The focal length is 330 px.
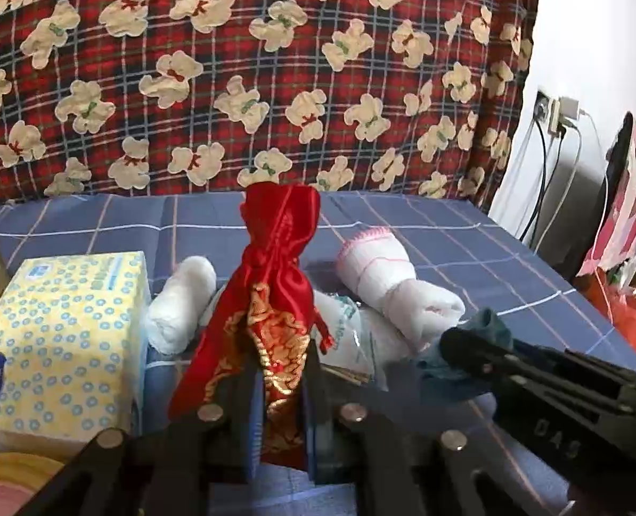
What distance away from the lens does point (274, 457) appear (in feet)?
0.310

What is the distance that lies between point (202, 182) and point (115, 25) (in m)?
0.245

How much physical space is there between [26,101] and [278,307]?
400 mm

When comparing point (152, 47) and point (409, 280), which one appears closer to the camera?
point (409, 280)

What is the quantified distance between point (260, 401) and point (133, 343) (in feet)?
0.295

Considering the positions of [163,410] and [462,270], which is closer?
[163,410]

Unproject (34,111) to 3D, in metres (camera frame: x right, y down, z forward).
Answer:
(-0.326, -0.180, 0.244)

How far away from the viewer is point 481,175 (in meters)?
0.562

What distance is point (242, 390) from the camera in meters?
0.085

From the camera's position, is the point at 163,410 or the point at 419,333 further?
the point at 419,333

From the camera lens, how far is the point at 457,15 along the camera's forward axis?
0.381 meters

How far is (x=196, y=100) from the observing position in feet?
1.127

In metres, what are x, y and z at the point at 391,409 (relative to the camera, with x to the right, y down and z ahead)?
(0.046, 0.090, 0.178)

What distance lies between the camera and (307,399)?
0.277 feet

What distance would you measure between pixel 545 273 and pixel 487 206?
10.01 inches

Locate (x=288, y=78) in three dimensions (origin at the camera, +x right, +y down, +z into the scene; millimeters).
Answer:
(-33, -235, 378)

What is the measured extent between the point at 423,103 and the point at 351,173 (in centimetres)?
16.8

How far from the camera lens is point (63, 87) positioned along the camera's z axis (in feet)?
0.817

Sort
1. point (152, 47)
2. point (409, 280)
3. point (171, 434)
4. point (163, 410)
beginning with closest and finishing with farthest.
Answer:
1. point (171, 434)
2. point (163, 410)
3. point (409, 280)
4. point (152, 47)

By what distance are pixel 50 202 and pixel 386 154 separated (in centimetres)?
49.4

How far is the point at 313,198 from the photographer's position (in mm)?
125

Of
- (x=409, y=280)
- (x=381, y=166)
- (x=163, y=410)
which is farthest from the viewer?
(x=381, y=166)

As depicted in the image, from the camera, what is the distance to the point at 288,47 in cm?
35.2
